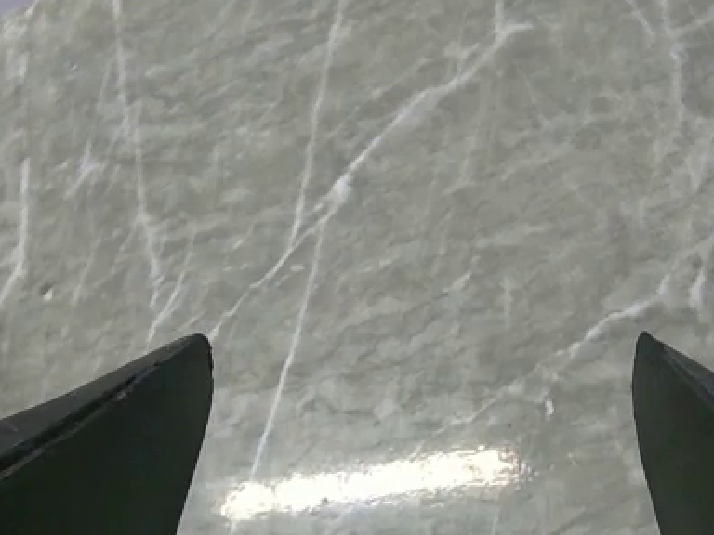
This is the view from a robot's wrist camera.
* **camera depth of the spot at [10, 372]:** 53.1 cm
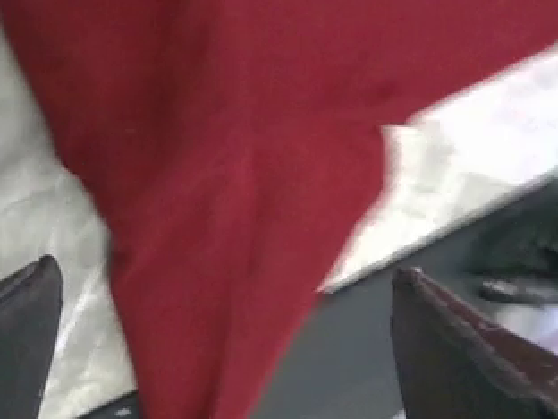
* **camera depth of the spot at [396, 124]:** 33.4 cm
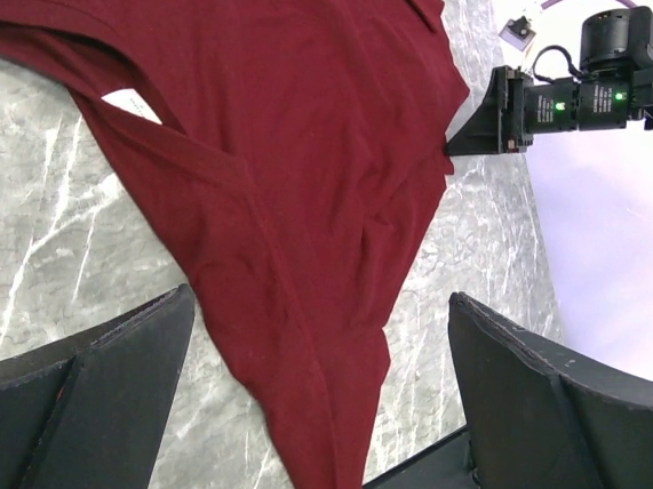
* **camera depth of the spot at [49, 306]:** 25.9 cm
